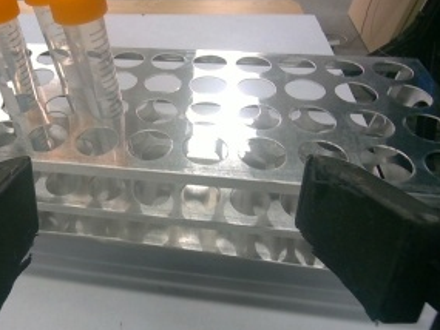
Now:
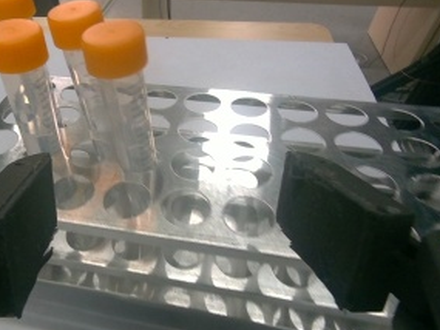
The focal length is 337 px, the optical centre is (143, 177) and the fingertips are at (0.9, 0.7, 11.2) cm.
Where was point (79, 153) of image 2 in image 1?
[54, 105]
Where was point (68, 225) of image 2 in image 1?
[45, 165]
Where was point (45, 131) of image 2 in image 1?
[23, 90]
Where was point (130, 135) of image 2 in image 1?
[100, 89]
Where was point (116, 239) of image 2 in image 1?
[91, 177]
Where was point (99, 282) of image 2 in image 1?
[82, 228]
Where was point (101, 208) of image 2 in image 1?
[74, 149]
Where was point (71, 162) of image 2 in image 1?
[47, 113]
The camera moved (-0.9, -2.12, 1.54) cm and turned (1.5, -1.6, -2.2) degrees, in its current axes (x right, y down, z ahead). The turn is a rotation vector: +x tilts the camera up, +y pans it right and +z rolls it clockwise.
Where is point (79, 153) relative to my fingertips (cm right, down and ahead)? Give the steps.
Match in image 1: (54, 105)
Lens distortion: small
With the camera's turn undone = (54, 105) rotated by (-1.5, 1.6, 2.2) degrees = (67, 111)
Disparity in y = 111 - 153 = -42 px
Pixels from centre = 111 - 177 = -66 px
Depth = (focal length * move down - pixels from centre * move ahead) / disparity = (337 * (-2.12) - (-66) * 1.54) / (-42) = (-714.44 - (-101.64)) / (-42) = -612.8 / (-42) = 14.6 cm
Right of the camera = (x - centre x) * depth / focal length = (79 - 143) * 14.6 / 337 = -2.8 cm
Down from the camera = (y - centre y) * depth / focal length = (153 - 177) * 14.6 / 337 = -1.0 cm
From the fingertips = (right, down, depth) - fingertips = (-2.8, -1.0, 14.6) - (0.9, 0.7, 11.2) = (-3.7, -1.7, 3.4) cm
Would closing now pinch that exact spot? no
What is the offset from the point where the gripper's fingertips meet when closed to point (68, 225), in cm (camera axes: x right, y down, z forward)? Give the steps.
Match in image 1: (45, 165)
Lens distortion: small
With the camera's turn undone = (45, 165) rotated by (-1.5, 1.6, 2.2) degrees = (56, 170)
Disparity in y = 170 - 225 = -55 px
Pixels from centre = 170 - 177 = -7 px
Depth = (focal length * move down - pixels from centre * move ahead) / disparity = (337 * (-2.12) - (-7) * 1.54) / (-55) = (-714.44 - (-10.78)) / (-55) = -703.66 / (-55) = 12.8 cm
Right of the camera = (x - centre x) * depth / focal length = (68 - 143) * 12.8 / 337 = -2.8 cm
Down from the camera = (y - centre y) * depth / focal length = (225 - 177) * 12.8 / 337 = 1.8 cm
From the fingertips = (right, down, depth) - fingertips = (-2.8, 1.8, 12.8) - (0.9, 0.7, 11.2) = (-3.7, 1.1, 1.6) cm
Would closing now pinch that exact spot? maybe
